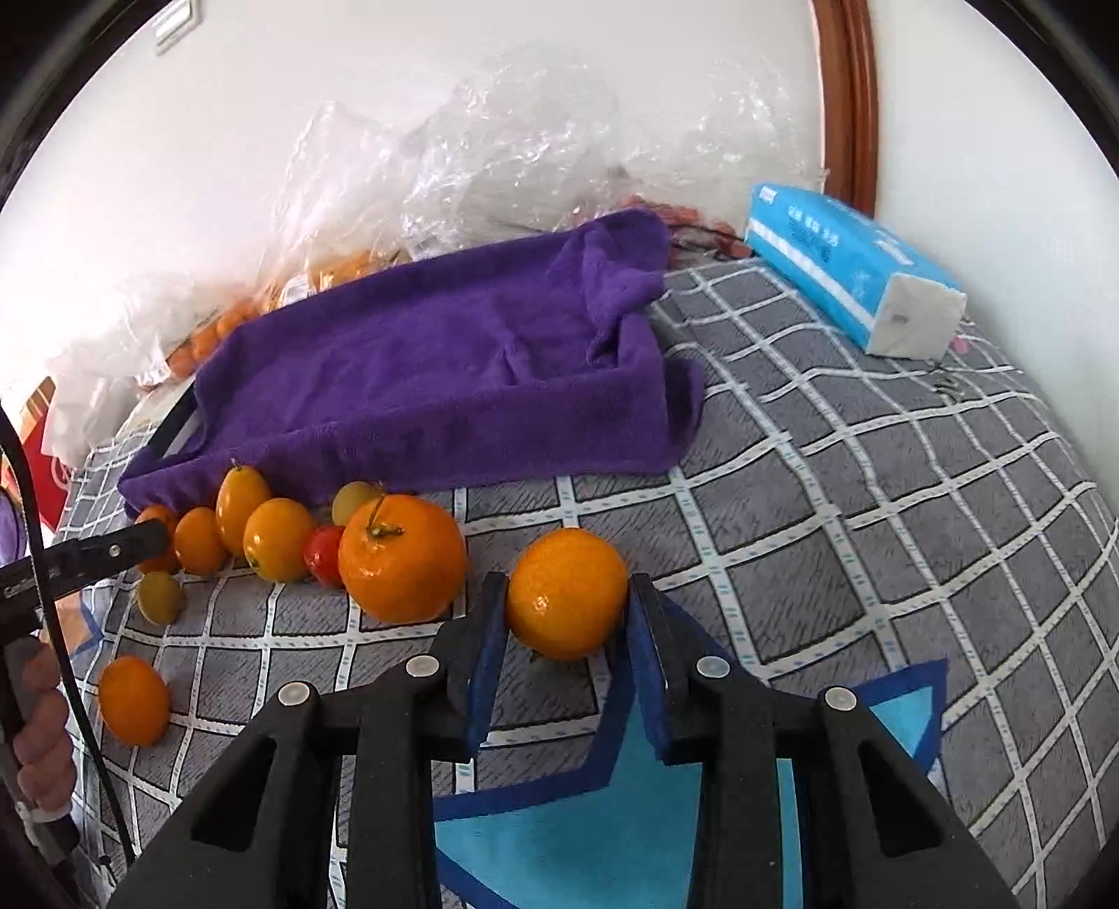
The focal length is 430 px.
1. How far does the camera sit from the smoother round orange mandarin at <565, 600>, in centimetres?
9.8 cm
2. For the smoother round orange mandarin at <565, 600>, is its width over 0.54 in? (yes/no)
yes
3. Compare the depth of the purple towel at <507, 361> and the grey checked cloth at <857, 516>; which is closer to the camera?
the grey checked cloth
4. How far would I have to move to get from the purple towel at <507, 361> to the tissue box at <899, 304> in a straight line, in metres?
0.215 m
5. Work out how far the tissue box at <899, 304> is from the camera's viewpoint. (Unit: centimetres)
16.3 cm
